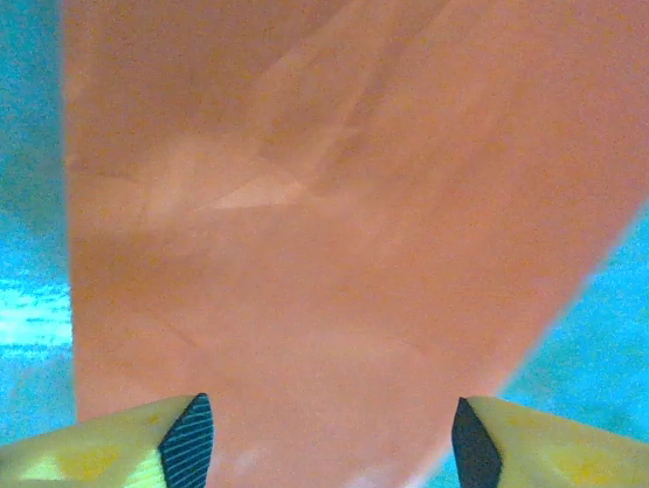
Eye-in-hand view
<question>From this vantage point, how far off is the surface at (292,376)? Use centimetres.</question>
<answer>Roughly 17 cm</answer>
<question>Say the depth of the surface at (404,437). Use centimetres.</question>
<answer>Roughly 22 cm</answer>
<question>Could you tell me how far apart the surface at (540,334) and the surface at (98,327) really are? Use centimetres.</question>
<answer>Roughly 22 cm</answer>
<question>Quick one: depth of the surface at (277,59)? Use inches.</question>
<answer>Roughly 5 in</answer>
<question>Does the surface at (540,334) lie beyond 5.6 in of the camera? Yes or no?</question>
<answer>Yes</answer>
